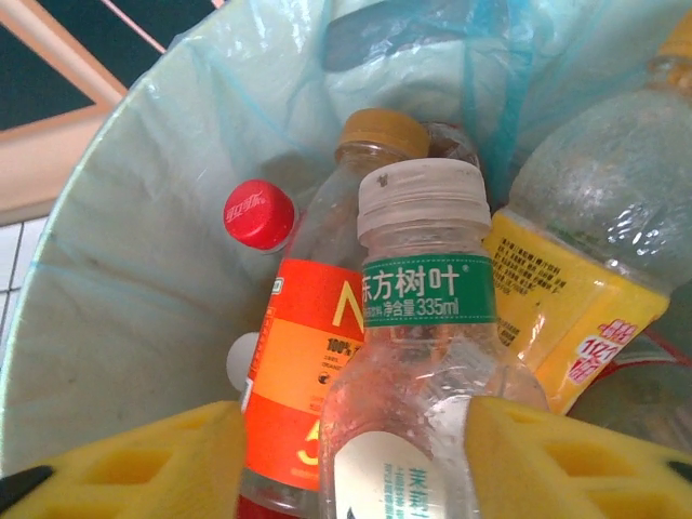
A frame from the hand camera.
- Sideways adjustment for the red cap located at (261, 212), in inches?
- Something like 1.5 in left.
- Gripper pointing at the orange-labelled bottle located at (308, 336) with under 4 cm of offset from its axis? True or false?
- True
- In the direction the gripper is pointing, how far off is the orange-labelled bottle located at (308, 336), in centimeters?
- Roughly 5.2 cm ahead of the tips.
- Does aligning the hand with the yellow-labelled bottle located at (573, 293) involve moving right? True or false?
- True
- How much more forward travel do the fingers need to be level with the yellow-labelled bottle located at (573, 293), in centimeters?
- 4.0 cm along the approach axis.
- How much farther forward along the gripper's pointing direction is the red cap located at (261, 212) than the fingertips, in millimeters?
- Something like 107 mm.
